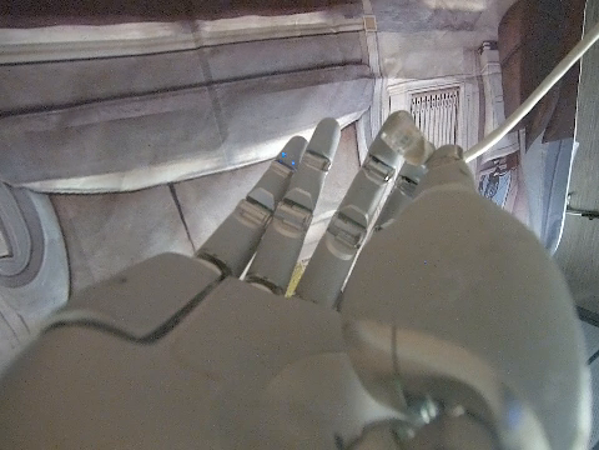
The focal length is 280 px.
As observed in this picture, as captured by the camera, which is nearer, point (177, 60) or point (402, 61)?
point (177, 60)

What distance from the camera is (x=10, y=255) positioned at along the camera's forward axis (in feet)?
1.39

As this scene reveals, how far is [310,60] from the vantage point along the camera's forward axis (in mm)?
489

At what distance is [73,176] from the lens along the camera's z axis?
0.42 meters

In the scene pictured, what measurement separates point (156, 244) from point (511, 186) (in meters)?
0.92

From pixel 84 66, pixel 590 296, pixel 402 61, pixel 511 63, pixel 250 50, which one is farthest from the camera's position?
pixel 590 296

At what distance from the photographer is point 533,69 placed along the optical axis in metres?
0.76

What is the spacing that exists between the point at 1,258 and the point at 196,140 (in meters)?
0.30

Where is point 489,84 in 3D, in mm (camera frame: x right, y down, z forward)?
(481, -326, 668)

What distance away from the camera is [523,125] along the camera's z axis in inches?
30.99

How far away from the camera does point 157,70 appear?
433 millimetres

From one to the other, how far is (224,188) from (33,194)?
24.6cm

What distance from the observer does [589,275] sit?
150.9 cm

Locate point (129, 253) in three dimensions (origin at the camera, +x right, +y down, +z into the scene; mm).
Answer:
(-261, 41, 455)

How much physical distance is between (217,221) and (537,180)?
1008 millimetres

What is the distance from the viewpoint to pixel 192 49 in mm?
441

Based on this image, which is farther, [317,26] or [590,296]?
[590,296]

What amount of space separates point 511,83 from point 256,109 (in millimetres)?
739

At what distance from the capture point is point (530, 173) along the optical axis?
0.84m

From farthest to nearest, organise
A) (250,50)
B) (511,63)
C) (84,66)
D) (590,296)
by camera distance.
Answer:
1. (590,296)
2. (511,63)
3. (250,50)
4. (84,66)

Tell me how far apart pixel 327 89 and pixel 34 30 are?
0.40 m

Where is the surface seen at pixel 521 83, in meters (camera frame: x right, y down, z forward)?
(0.641, -0.377, 0.757)
